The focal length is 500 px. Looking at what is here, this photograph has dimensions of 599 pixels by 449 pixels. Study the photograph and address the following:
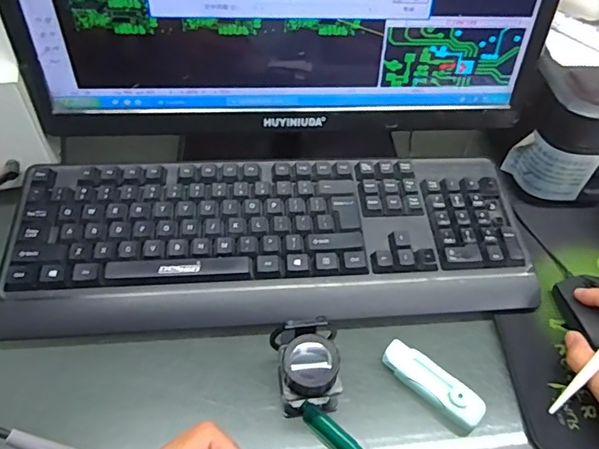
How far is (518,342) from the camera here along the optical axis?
409mm

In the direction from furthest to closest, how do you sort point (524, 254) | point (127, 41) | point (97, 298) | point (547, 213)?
point (127, 41) > point (547, 213) > point (524, 254) > point (97, 298)

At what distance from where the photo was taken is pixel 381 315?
0.415m

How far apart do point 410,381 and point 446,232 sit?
0.451 feet

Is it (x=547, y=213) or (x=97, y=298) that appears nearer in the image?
(x=97, y=298)

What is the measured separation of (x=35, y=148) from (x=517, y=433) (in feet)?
1.512

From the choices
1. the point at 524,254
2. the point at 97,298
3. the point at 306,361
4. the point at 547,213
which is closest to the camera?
the point at 306,361

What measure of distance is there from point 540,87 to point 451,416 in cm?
30.3

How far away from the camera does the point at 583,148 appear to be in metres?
0.452

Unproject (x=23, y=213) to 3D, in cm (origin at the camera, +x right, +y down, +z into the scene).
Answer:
(-22.8, -0.9, 43.0)

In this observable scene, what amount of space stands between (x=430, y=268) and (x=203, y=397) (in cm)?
20.9

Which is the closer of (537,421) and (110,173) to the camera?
(537,421)

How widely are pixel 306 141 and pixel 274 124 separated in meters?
0.097

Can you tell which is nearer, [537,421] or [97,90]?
[537,421]

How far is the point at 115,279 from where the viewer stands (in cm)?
40.1

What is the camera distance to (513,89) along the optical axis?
46.3cm

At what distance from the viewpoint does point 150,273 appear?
0.404 meters

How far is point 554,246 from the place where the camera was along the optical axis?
18.62 inches

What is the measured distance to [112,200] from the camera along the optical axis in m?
0.442

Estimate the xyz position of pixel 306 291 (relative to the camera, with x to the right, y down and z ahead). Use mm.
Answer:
(6, 55, 409)

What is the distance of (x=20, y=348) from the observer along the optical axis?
0.394m

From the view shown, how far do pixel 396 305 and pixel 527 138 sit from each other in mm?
215

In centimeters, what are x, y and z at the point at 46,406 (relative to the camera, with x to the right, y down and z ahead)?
(-18.5, 13.4, 37.8)
